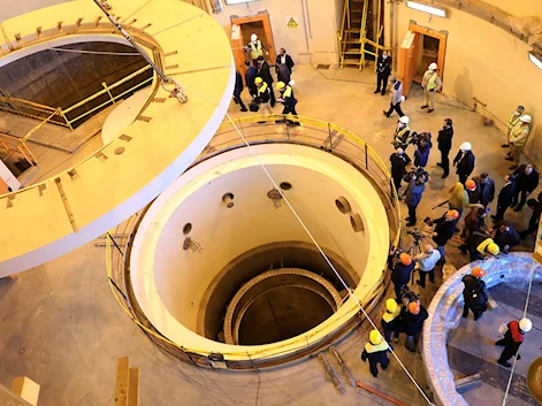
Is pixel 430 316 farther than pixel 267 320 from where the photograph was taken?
No

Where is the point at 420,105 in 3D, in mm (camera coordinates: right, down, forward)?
(4200, -2746, 12483)

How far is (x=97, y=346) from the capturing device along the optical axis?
9.15 m

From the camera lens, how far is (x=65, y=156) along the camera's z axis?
12937mm

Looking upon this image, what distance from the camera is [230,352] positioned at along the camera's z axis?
8404 mm

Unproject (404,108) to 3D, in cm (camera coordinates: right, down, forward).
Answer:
(374, -264, 1248)

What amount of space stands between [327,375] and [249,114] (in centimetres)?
803

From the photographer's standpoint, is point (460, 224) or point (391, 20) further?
point (391, 20)

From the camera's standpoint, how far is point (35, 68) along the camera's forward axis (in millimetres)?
16395

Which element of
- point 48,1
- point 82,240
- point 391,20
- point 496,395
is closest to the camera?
point 82,240

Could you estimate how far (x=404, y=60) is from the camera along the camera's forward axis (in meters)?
12.3

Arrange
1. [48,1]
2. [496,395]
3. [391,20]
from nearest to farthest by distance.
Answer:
[496,395] → [391,20] → [48,1]

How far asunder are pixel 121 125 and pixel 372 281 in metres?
8.36

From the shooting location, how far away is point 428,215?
971cm

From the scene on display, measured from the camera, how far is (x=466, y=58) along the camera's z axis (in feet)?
37.5

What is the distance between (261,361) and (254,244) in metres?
6.99

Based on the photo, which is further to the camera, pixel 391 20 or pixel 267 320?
pixel 267 320

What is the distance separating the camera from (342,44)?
47.2 feet

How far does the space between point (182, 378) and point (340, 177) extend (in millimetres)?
5746

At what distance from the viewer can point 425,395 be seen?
287 inches

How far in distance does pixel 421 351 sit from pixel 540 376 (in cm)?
176

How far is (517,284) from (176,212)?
309 inches

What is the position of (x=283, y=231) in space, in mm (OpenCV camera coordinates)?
(420, 943, 14768)
